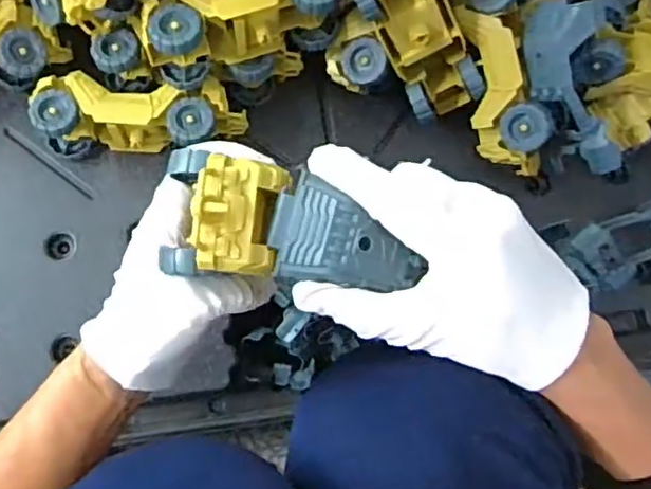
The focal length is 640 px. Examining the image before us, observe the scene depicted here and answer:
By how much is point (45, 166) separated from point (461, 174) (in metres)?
0.375

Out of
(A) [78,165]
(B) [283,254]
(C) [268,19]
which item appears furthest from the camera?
(A) [78,165]

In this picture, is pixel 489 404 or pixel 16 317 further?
pixel 16 317

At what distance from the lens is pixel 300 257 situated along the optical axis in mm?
293

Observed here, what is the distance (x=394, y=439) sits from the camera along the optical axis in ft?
0.972

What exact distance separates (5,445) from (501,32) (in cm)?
44.0

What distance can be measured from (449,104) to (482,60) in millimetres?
57

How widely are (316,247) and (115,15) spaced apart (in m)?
0.295

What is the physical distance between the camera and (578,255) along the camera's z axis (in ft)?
1.732

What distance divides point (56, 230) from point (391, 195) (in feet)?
1.183

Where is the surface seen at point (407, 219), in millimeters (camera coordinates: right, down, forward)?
(36, -11, 290)

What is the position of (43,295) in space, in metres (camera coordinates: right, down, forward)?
(-0.241, 0.044, 0.531)

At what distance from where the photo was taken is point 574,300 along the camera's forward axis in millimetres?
308

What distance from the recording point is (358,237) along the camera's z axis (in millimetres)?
293

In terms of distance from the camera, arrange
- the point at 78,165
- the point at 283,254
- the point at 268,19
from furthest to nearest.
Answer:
the point at 78,165 → the point at 268,19 → the point at 283,254

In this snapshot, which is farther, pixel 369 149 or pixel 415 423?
pixel 369 149

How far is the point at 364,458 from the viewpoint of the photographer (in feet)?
0.967

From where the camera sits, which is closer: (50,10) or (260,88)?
(50,10)

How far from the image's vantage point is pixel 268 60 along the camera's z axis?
1.721ft

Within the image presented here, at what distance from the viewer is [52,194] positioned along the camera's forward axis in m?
0.542

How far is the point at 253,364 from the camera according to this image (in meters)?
0.548

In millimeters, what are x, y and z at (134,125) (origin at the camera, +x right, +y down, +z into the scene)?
(-156, -97, 507)

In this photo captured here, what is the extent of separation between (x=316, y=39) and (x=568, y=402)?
0.338 meters
